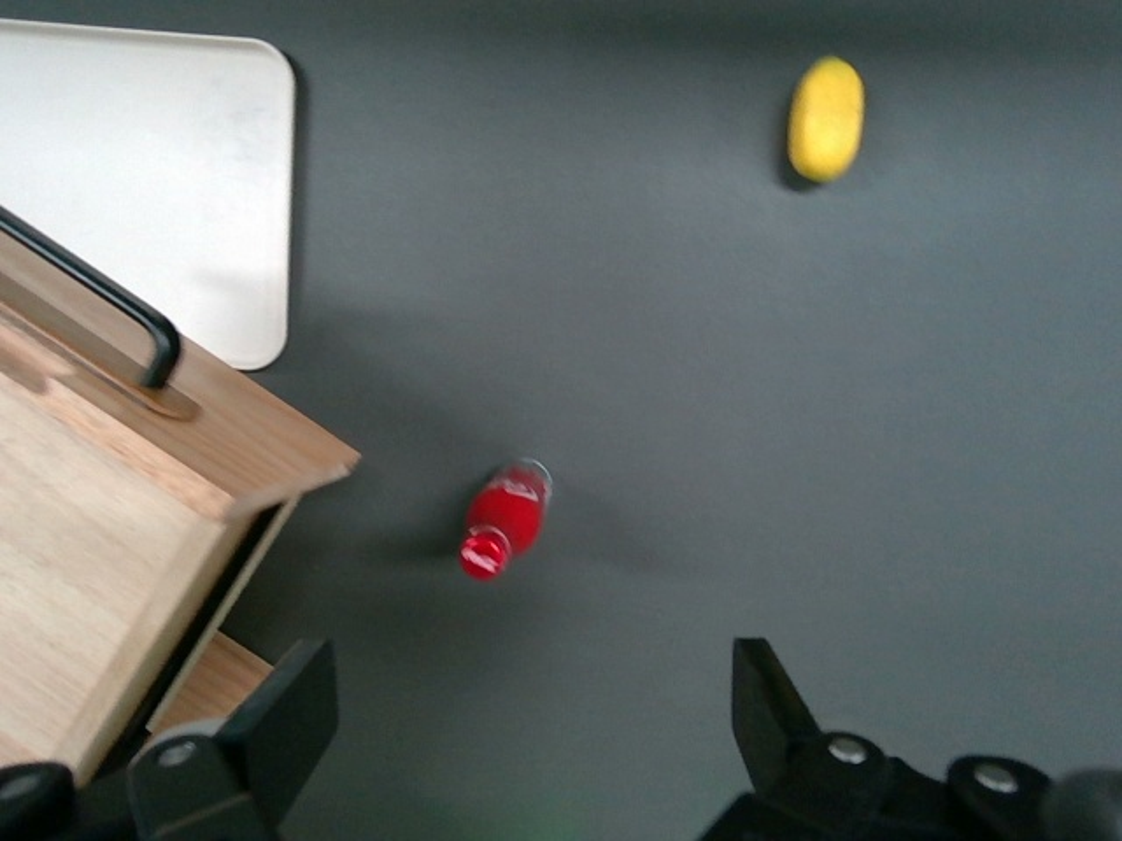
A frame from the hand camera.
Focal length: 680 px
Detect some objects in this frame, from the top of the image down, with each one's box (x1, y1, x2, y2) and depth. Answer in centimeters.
white tray: [0, 21, 295, 370], 56.4 cm
yellow lemon: [789, 56, 864, 182], 49.3 cm
wooden box: [0, 231, 358, 780], 32.2 cm
red soda bottle: [459, 459, 552, 580], 46.4 cm

